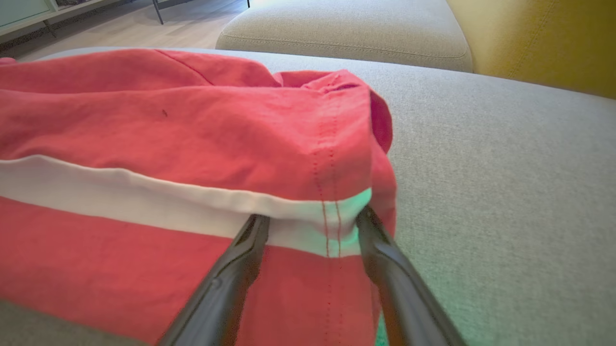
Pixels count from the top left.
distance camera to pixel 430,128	198 millimeters.
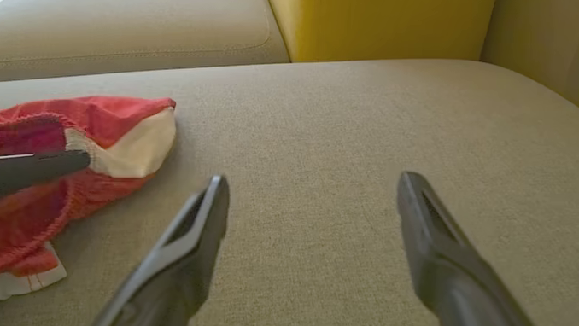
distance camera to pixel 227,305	232 millimeters.
